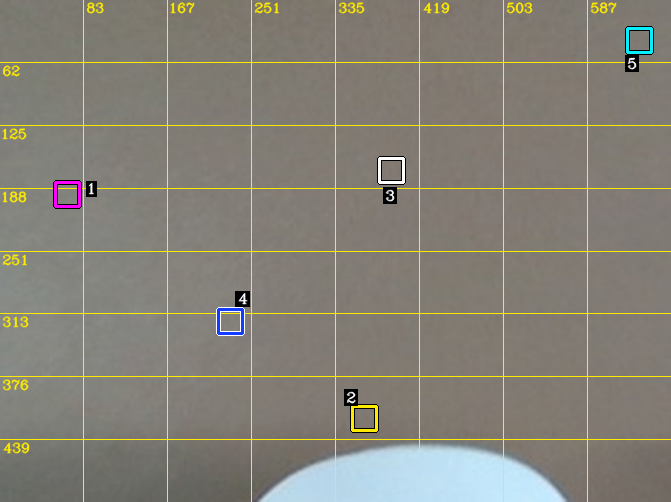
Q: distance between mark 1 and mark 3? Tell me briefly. roughly 0.084 metres
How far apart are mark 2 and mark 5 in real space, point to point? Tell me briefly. 0.117 metres
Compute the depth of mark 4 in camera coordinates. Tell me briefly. Maybe 0.253 metres.
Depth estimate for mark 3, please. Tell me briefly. 0.247 metres, roughly.
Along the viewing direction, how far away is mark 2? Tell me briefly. Looks like 0.244 metres.
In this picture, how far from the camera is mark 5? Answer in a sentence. I'd say 0.236 metres.
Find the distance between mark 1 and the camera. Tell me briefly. Somewhere near 0.264 metres.
